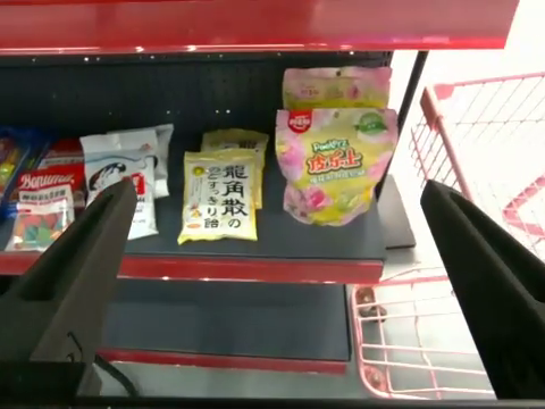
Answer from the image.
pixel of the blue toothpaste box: No blue toothpaste box visible.
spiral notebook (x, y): Not in this picture.
